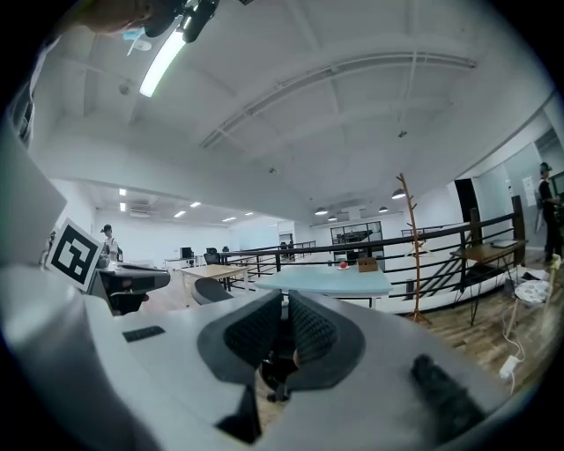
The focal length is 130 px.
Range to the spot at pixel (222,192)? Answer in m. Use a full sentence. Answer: The spot at pixel (222,192) lies at roughly 3.24 m from the camera.
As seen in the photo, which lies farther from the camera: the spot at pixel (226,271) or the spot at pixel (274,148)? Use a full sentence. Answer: In terms of distance to the camera, between the spot at pixel (226,271) and the spot at pixel (274,148) the larger belongs to the spot at pixel (274,148).
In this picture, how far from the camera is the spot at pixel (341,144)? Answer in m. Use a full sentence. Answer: The z-distance from the camera to the spot at pixel (341,144) is 3.45 m.
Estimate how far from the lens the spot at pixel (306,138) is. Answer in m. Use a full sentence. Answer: Relative to the camera, the spot at pixel (306,138) sits at a depth of 3.21 m.
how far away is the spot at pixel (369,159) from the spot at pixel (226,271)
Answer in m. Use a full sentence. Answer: A straight line from the spot at pixel (226,271) to the spot at pixel (369,159) would be 5.46 m long.
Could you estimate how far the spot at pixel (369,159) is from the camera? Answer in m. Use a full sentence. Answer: The photo places the spot at pixel (369,159) at a depth of 4.00 m.
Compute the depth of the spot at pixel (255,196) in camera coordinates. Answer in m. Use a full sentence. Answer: The spot at pixel (255,196) lies at roughly 4.23 m from the camera.
